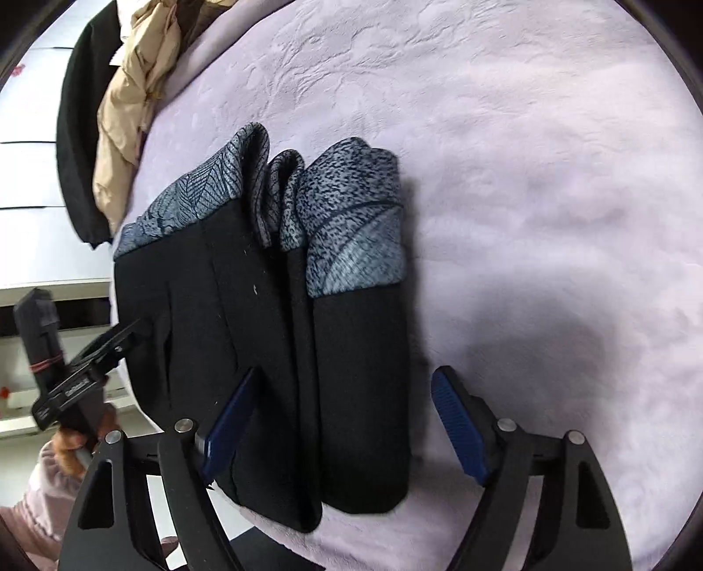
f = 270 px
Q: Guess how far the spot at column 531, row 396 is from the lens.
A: roughly 8 centimetres
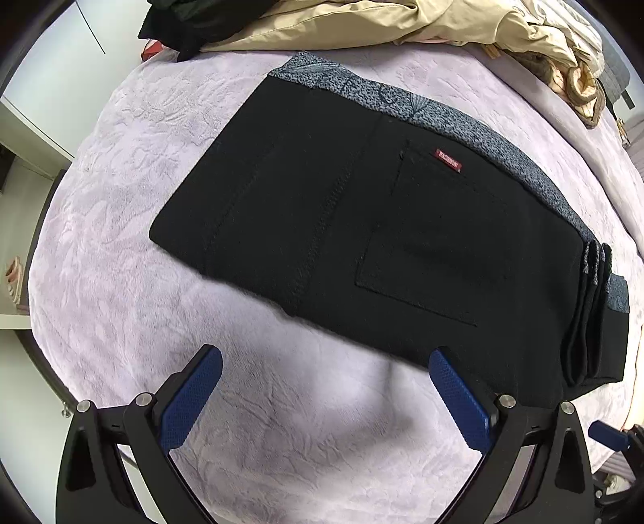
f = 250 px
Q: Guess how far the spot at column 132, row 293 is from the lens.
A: roughly 14 centimetres
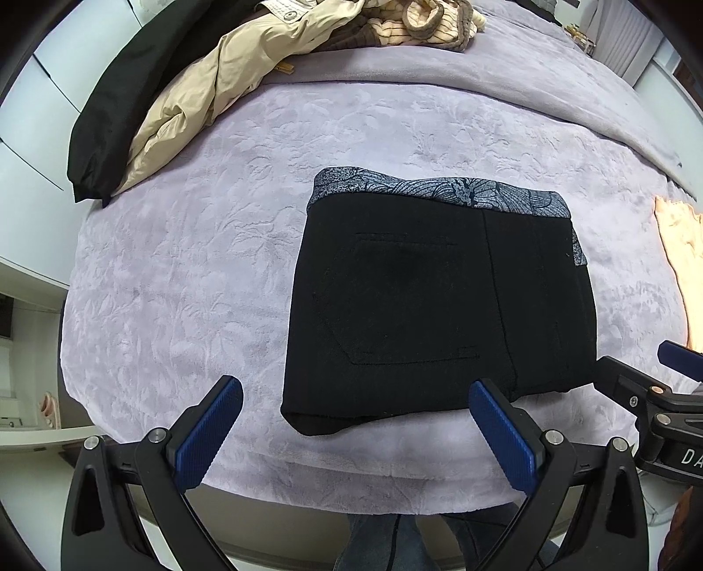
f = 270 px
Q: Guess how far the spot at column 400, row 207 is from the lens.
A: roughly 21 centimetres
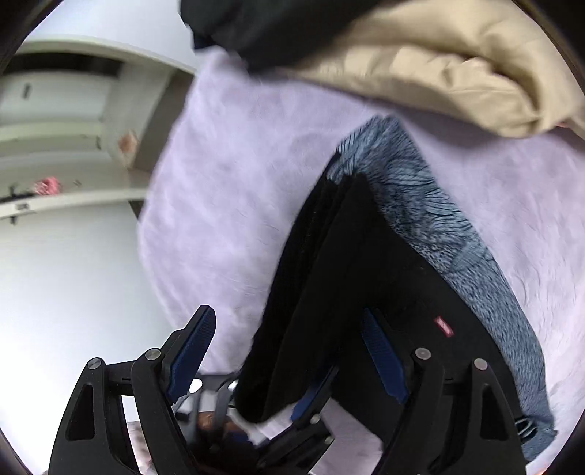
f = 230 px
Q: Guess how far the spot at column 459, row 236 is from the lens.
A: roughly 11 centimetres
